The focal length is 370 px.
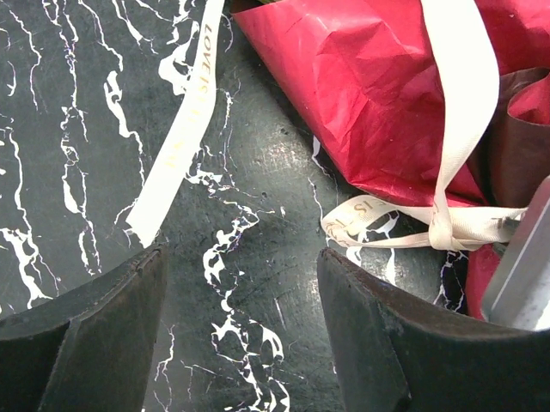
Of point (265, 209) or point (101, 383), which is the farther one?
point (265, 209)

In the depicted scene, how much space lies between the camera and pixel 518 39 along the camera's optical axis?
8.09 inches

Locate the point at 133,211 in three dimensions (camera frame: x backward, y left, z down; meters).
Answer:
(-0.282, 0.110, 0.004)

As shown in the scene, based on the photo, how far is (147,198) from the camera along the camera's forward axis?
28.1cm

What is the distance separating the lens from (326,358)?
0.932 ft

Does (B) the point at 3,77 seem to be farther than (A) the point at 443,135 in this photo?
Yes

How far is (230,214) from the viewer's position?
0.922 ft

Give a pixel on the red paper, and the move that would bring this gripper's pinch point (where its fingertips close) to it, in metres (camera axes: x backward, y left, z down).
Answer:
(370, 94), offset (-0.065, -0.067, -0.082)

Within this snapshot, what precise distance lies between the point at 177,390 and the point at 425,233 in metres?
0.225

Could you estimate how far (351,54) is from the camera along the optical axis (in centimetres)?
21.1

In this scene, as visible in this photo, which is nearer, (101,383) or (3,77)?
(101,383)

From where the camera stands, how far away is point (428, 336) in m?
0.064

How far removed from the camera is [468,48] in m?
0.193

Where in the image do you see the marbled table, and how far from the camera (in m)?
[1, 172], 0.281 m

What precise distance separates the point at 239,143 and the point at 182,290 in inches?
4.77

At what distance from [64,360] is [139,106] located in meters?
0.248

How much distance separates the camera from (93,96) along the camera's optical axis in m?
0.279

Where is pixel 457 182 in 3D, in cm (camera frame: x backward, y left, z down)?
(-22.2, -10.5, -1.4)

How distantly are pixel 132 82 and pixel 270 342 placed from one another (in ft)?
0.743

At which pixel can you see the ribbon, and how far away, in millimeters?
[177,146], 280 millimeters
